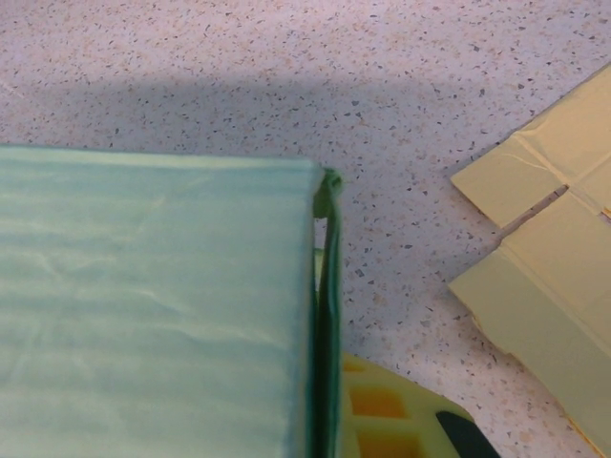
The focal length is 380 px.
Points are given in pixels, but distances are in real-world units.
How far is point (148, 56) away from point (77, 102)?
2.57 inches

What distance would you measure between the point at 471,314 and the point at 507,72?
0.459ft

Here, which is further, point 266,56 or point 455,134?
point 266,56

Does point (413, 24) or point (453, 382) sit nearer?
point (453, 382)

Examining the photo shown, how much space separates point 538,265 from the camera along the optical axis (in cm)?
17.2

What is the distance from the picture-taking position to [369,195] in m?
0.206

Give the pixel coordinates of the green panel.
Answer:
(153, 304)

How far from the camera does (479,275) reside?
16.9cm

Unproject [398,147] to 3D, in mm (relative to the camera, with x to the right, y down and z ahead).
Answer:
(52, -48, 211)

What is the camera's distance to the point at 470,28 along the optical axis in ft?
0.744

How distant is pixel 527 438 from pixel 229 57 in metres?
0.280

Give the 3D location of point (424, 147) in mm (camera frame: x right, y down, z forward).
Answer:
(65, -48, 208)

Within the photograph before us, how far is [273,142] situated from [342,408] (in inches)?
7.43

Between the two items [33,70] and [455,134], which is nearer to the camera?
[455,134]

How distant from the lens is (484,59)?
0.217m

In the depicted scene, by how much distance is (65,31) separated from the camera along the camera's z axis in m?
0.319

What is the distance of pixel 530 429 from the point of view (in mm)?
155

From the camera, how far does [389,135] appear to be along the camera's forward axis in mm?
215
